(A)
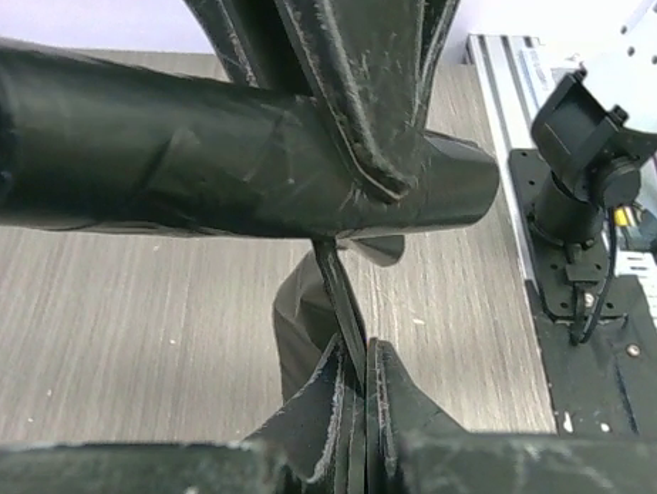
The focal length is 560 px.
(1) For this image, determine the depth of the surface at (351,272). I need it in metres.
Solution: Approximately 0.479 m.
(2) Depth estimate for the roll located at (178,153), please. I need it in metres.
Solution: Approximately 0.078 m.
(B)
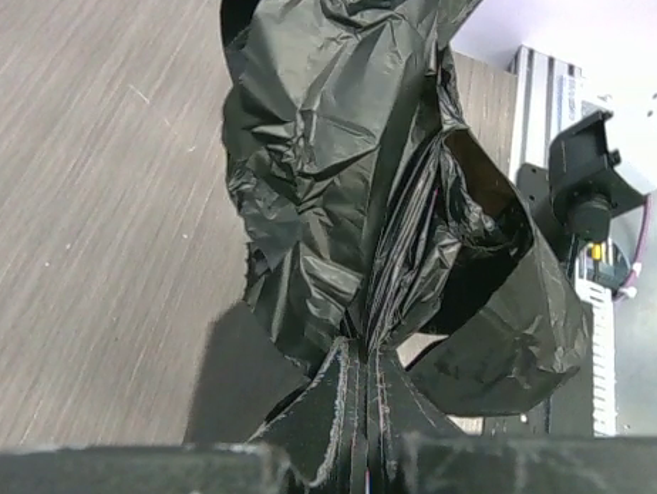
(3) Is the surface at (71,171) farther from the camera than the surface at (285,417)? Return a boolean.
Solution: True
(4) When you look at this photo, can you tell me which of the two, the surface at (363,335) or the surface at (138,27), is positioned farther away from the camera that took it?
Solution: The surface at (138,27).
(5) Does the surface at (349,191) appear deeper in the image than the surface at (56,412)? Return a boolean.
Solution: False
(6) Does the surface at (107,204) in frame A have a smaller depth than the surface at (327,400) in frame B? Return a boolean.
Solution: True
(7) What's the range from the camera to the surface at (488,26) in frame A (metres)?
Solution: Approximately 0.694 m.
